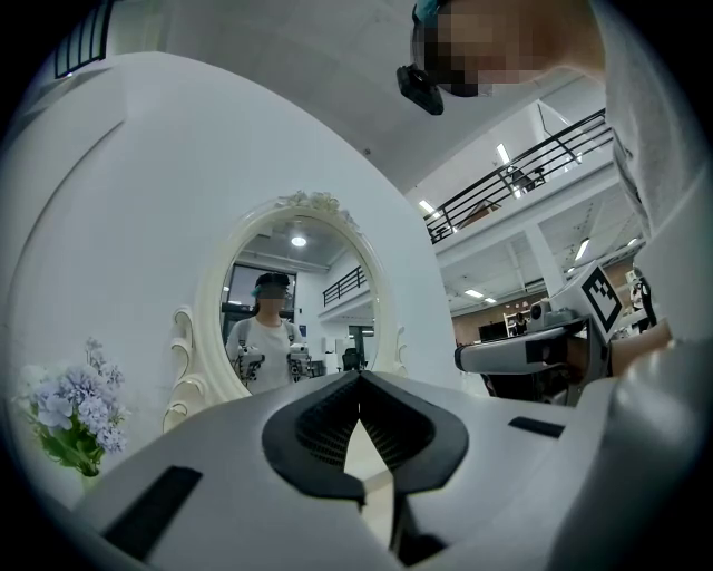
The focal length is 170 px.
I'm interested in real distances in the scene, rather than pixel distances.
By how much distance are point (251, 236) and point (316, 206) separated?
0.794 feet

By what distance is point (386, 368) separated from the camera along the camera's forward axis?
472mm

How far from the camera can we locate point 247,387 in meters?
0.274

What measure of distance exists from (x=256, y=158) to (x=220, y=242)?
0.381 metres

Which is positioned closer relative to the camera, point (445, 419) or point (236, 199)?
point (445, 419)

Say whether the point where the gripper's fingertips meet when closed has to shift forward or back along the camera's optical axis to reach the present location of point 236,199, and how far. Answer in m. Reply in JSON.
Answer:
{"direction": "forward", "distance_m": 0.262}

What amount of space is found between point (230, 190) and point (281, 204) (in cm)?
15.7

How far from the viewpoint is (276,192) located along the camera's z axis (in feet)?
1.496

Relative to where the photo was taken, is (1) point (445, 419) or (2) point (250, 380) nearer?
(1) point (445, 419)

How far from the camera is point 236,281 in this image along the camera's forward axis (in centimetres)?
34.0

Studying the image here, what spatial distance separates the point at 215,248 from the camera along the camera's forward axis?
0.991ft

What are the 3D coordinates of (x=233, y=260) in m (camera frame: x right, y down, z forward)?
(-0.285, -0.060, 0.332)

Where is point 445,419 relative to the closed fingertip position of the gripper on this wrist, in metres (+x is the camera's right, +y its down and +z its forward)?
(0.029, 0.004, -0.054)

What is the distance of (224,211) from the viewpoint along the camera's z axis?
1.124 feet

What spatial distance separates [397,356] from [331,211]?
53.3cm

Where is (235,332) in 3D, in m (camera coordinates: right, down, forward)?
(-0.262, 0.099, 0.307)

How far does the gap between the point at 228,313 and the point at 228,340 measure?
5.8cm

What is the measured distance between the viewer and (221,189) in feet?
1.161

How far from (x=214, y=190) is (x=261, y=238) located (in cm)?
20.7

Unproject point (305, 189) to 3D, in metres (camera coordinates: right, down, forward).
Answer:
(-0.186, -0.347, 0.534)

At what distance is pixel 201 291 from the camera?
0.260 meters

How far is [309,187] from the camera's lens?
1.791ft

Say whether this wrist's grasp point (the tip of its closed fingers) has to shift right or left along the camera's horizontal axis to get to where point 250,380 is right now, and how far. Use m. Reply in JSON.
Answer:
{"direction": "left", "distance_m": 0.230}
